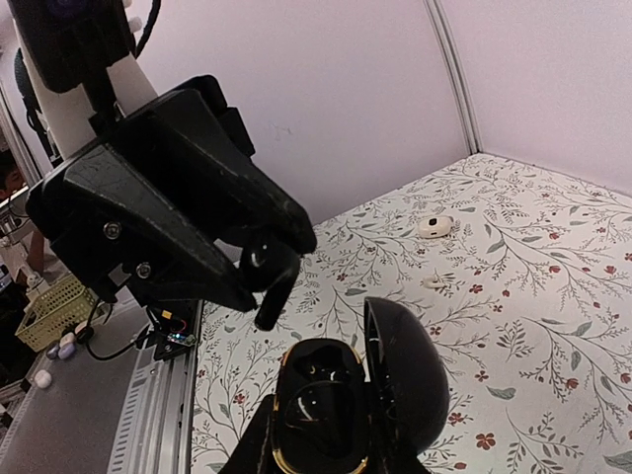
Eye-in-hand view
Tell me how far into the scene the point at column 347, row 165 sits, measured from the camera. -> Around 75.6 cm.
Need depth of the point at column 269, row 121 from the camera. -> Around 68.7 cm.
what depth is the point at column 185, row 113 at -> Around 10.6 cm.
